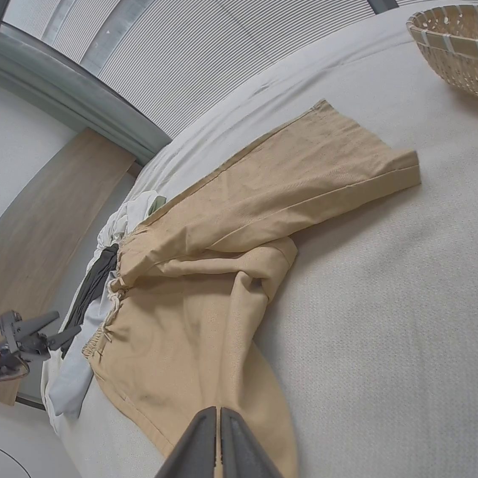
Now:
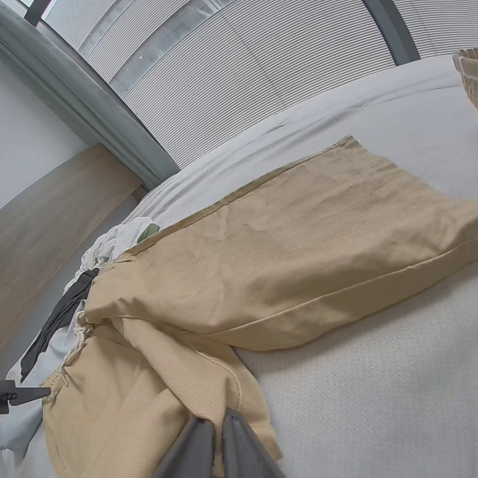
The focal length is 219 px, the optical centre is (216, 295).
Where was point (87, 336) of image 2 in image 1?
[121, 299]
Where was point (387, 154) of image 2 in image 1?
[354, 114]
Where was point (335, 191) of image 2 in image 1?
[311, 151]
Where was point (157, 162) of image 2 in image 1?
[147, 135]
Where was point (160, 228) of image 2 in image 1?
[168, 198]
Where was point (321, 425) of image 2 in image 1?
[307, 307]
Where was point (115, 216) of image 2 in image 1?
[117, 195]
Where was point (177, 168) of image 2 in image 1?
[168, 138]
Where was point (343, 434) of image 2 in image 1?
[321, 309]
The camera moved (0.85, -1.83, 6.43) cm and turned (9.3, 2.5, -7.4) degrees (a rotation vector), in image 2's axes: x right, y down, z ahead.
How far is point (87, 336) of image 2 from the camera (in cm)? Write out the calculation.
In image 1: (121, 299)
Lens distortion: too large to triangulate
Estimated depth: about 30.7 cm
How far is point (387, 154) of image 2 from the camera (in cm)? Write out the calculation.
In image 1: (354, 114)
Lens distortion: too large to triangulate
Estimated depth: about 16.0 cm
